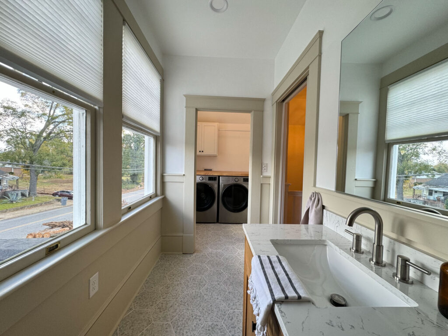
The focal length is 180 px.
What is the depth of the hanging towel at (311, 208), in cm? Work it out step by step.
Endpoints: (312, 191), (312, 224)
Actual size ≈ 23.4 cm
Size in the image = 224 - 191 = 33 px
Distance from the camera = focal length * actual size / size in the image = 180 * 23.4 / 33 = 127.6 cm
